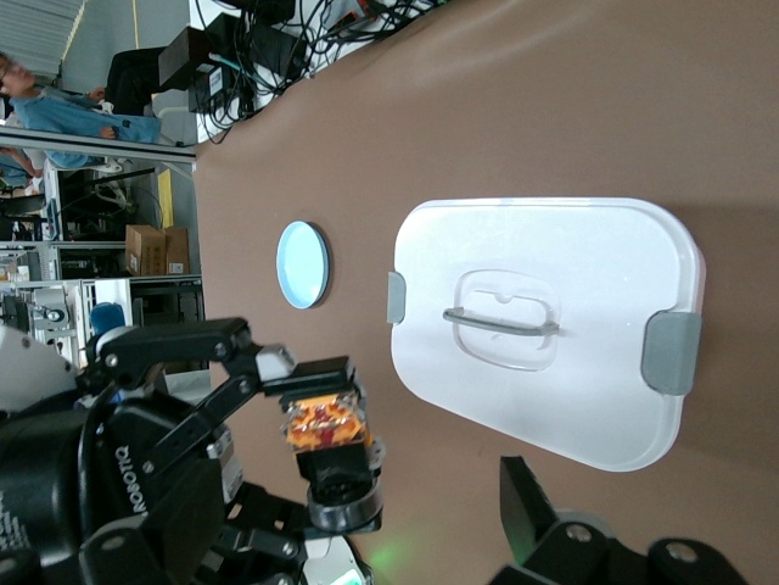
(1) Which way should I jog the tool to line it up with the orange switch near (325, 428), left or right? Use a full sentence.
Solution: The orange switch near (325, 428) is positioned to the gripper's left.
(2) How far forward, along the gripper's axis, is the orange switch near (325, 428) from the tips of the jaws, in cm? Use a full sentence.
Solution: The along-axis distance from the fingertips to the orange switch near (325, 428) works out to 4.7 cm.
